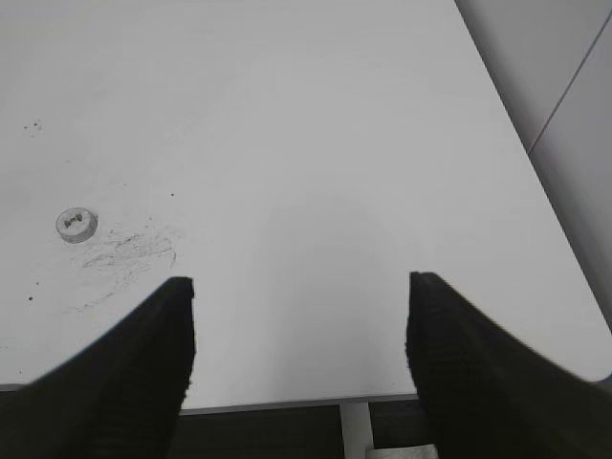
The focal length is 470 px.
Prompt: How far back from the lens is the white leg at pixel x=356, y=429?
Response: Around 99.4 centimetres

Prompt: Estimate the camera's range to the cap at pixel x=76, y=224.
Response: Around 39.7 centimetres

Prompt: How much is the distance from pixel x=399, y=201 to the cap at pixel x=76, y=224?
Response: Around 28.3 centimetres

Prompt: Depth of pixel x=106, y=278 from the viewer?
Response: Around 37.9 centimetres

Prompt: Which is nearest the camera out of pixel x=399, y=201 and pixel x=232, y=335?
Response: Pixel x=232, y=335

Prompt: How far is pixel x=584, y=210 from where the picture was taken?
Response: Around 45.7 centimetres

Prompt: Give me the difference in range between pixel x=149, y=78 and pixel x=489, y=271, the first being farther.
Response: Around 12.6 centimetres

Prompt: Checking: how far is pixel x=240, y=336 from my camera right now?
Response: Around 35.6 centimetres

